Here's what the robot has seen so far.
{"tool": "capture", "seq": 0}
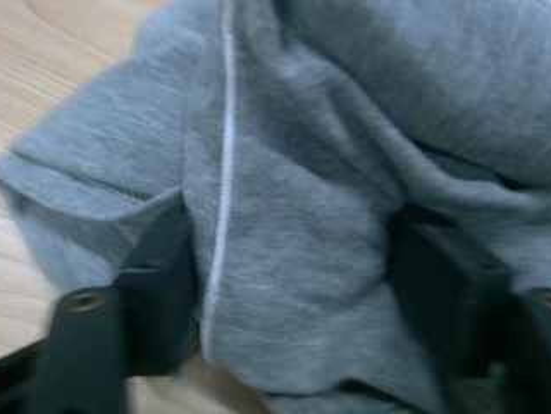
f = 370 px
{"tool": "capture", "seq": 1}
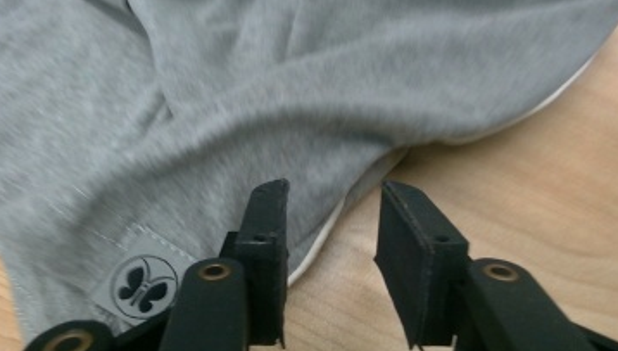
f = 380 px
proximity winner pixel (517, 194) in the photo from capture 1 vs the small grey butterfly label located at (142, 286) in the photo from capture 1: The small grey butterfly label located at (142, 286) in the photo from capture 1
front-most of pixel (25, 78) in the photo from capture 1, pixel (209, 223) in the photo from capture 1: Pixel (209, 223) in the photo from capture 1
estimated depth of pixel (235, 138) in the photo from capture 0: 9.1cm
